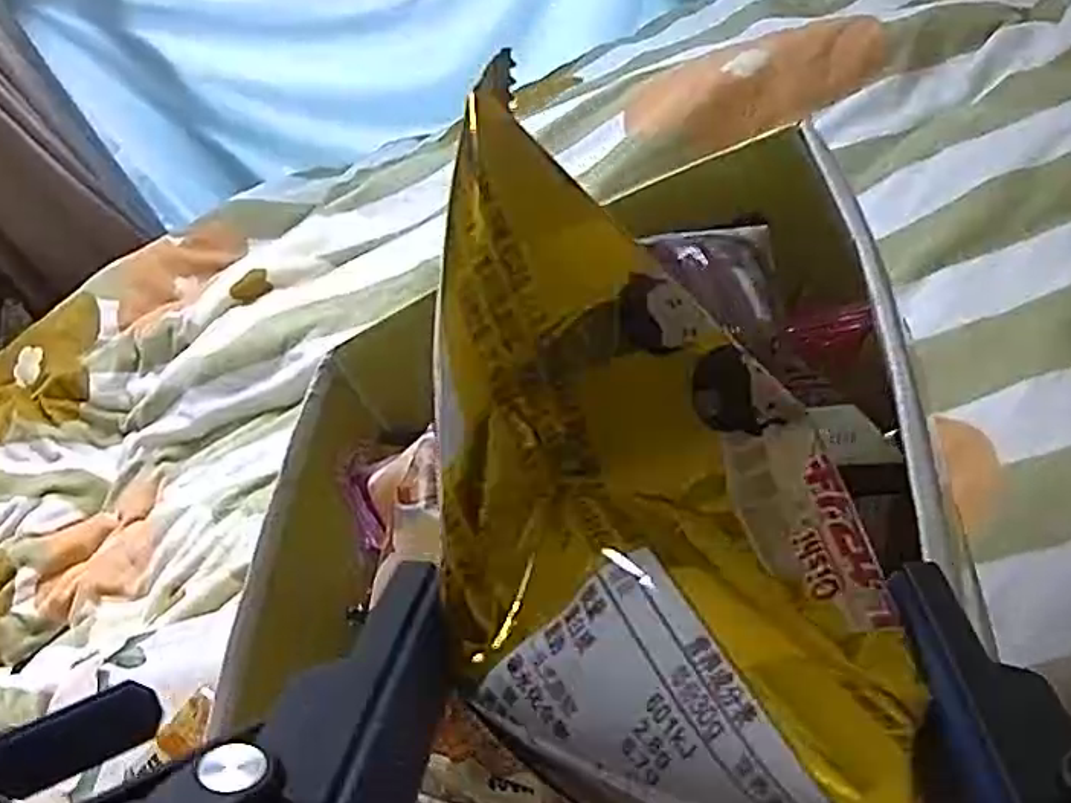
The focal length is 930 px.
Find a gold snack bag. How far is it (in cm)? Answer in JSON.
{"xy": [672, 619], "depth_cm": 9.8}
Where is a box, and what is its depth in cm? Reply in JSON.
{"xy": [307, 577], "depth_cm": 33.5}
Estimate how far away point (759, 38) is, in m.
0.95
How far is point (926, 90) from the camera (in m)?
0.82
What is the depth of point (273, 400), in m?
1.00
